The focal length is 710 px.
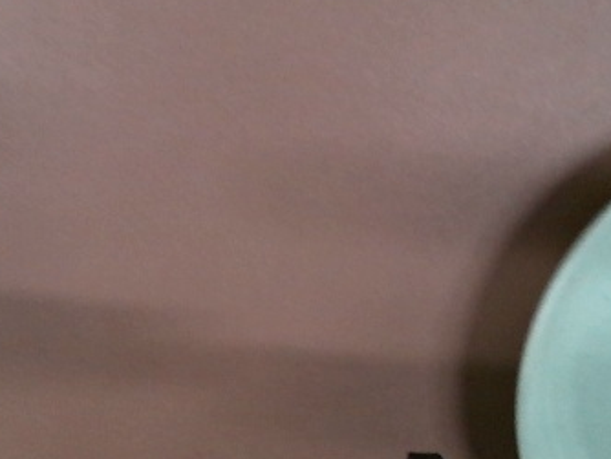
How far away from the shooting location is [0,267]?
0.251 metres

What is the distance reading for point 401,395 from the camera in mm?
276

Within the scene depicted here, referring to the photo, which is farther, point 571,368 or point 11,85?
point 571,368

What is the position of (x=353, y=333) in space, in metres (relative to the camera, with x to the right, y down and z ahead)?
(0.018, 0.039, 0.270)

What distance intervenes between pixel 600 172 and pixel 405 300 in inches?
3.35

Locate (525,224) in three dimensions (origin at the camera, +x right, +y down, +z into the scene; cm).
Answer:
(8.0, -0.2, 26.9)

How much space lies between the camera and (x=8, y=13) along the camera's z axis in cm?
23.6

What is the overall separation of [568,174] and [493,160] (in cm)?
2.9

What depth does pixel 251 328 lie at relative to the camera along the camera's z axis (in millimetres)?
265

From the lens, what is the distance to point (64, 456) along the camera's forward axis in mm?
267

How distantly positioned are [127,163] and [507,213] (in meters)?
0.140

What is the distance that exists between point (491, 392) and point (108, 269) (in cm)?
15.3

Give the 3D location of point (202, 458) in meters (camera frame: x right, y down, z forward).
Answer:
(-0.040, 0.088, 0.273)

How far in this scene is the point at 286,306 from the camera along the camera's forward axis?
26.5 cm

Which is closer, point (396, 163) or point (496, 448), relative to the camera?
point (396, 163)

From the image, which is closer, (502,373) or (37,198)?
(37,198)

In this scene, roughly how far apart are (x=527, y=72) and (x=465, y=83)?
2.2 centimetres

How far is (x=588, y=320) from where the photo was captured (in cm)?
26.6

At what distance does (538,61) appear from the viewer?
0.258m

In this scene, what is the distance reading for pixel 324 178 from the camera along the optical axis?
0.258 metres

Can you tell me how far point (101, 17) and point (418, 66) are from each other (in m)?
0.112
